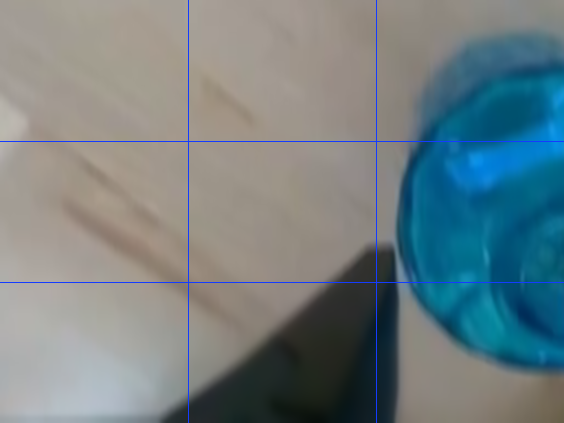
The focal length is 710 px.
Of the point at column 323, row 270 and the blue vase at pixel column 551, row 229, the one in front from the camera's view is the blue vase at pixel column 551, row 229.
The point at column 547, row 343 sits 4.3 inches from the camera.
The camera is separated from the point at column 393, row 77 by 8.2 inches.
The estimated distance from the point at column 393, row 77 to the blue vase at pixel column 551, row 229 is 4.3 inches.
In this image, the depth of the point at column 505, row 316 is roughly 4.4 inches.
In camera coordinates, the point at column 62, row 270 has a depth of 10.1 inches.
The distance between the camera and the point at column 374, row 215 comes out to 8.8 inches.
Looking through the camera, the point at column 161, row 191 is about 9.4 inches away.
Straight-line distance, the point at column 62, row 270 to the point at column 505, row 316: 7.1 inches.
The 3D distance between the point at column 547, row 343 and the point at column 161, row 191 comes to 6.1 inches.
